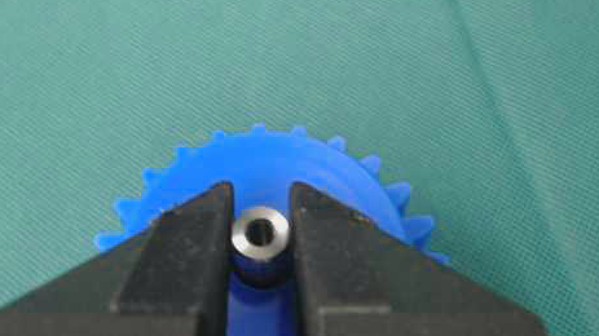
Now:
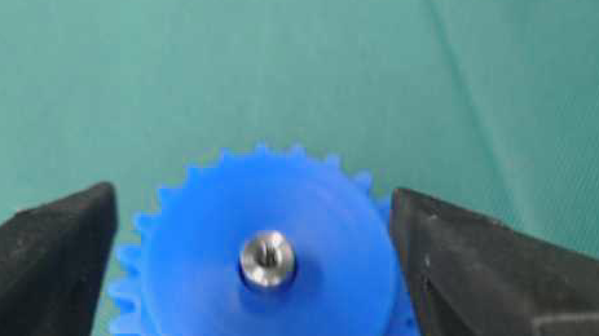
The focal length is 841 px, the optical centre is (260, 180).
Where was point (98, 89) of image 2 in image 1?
[82, 64]
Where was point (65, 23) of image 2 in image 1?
out of view
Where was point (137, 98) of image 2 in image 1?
[124, 74]
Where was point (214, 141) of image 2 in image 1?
[207, 121]
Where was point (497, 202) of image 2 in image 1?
[516, 190]
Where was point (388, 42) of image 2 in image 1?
[398, 16]
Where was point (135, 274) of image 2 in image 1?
hidden
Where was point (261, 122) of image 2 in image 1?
[259, 101]
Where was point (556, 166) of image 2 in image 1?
[582, 151]
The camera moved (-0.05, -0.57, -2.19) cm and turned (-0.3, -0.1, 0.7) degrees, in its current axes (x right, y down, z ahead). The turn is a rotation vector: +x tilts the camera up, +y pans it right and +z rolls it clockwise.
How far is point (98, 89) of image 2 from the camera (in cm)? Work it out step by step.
Same point in image 1: (82, 64)
Lens distortion: small
Without the rotation = (82, 64) rotated by (0.3, 0.1, -0.7) degrees = (82, 62)
Parallax in y = 62 - 89 = -27 px
Pixels from centre = 62 - 180 = -118 px
Depth = (focal length · move down - pixels from centre · move ahead) / parallax = (841 · (-0.57) - (-118) · (-2.19)) / (-27) = (-479.37 - 258.42) / (-27) = -737.79 / (-27) = 27.3 cm
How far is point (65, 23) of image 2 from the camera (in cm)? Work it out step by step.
Same point in image 1: out of view, so can't triangulate
Depth by eye ≈ 27.8 cm
